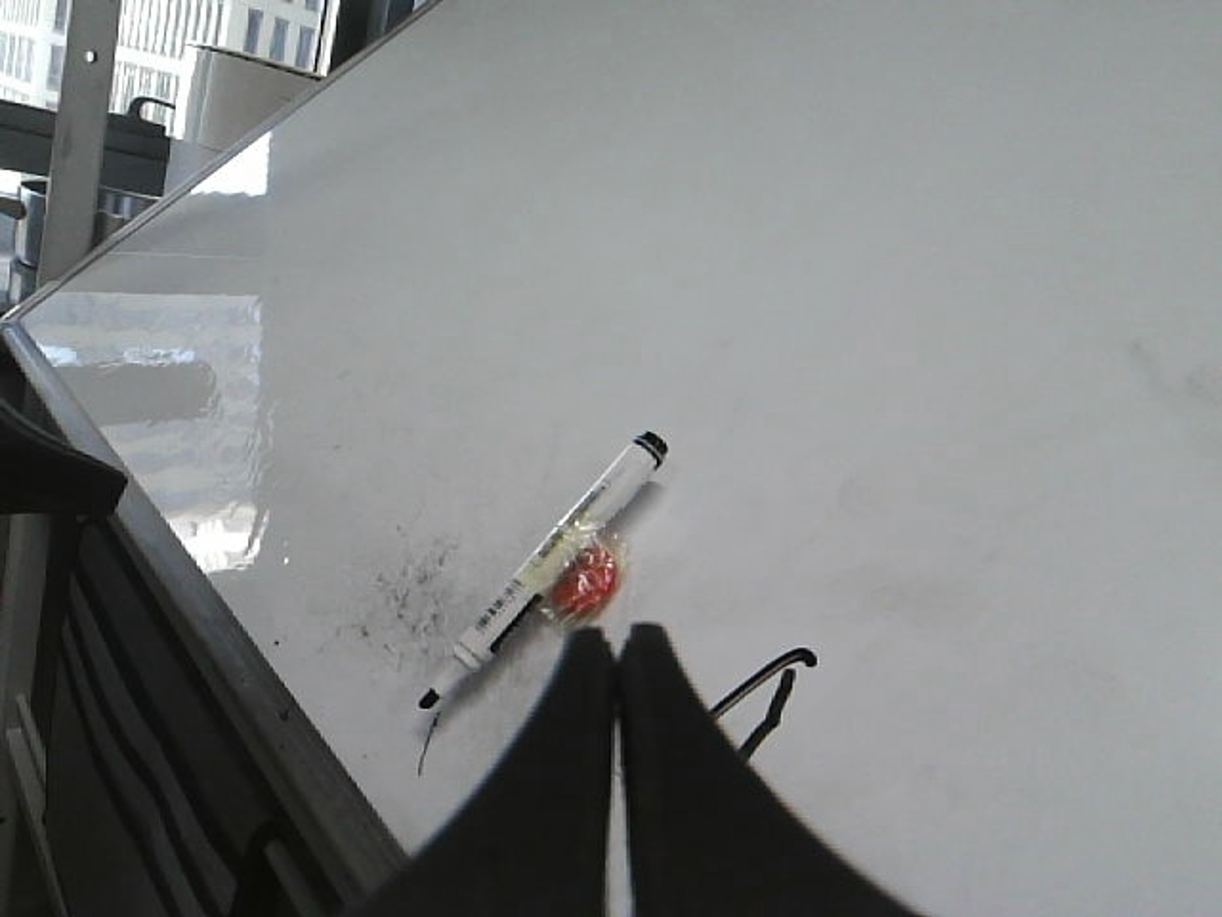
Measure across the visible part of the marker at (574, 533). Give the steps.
True size ≈ 14.0 cm
Opposite edges: (420, 707), (660, 438)
Size in pixels = √((660 - 420)² + (707 - 438)²) = 361 px
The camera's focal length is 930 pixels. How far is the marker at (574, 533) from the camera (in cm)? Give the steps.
Depth = focal length × true size / size in pixels = 930 × 14.0 / 361 = 36.1 cm
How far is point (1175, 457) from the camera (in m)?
0.313
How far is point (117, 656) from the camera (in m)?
0.659
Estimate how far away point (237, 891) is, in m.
0.475
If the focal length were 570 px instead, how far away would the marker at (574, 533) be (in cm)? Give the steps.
Depth = focal length × true size / size in pixels = 570 × 14.0 / 361 = 22.1 cm
